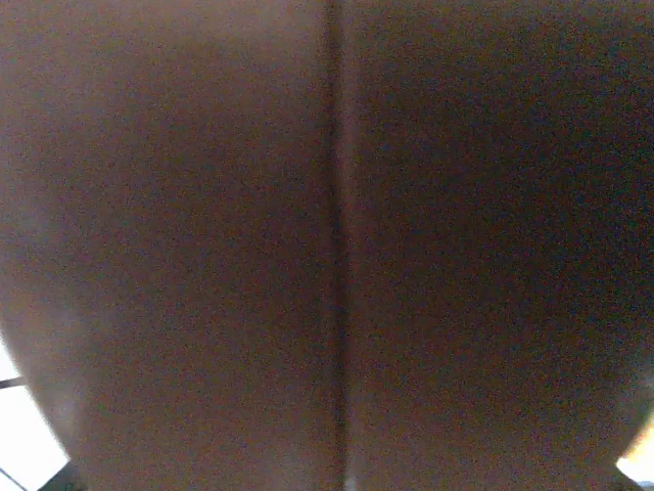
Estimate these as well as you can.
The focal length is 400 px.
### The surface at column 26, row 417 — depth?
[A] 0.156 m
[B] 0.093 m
A

